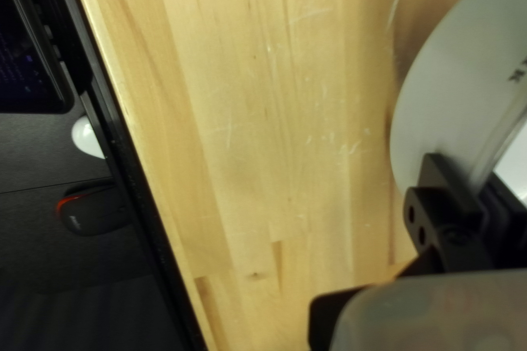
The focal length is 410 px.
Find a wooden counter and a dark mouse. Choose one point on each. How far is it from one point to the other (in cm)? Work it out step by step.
Wooden counter: at (288, 142), depth ~ 29.9 cm
Dark mouse: at (93, 211), depth ~ 51.5 cm
Difference in the image plane ~ 25.0 cm
Depth difference = 51.5 - 29.9 = 21.6 cm
Straight-line distance = sqrt(difference in the image plane**2 + depth difference**2) = sqrt(25.0**2 + 21.6**2) = 33.0 cm
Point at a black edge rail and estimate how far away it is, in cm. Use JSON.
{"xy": [149, 243], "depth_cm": 32.0}
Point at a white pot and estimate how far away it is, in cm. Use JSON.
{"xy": [450, 96], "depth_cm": 14.9}
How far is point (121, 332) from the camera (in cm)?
99.8
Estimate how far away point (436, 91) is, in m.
0.158
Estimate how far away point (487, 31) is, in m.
0.141
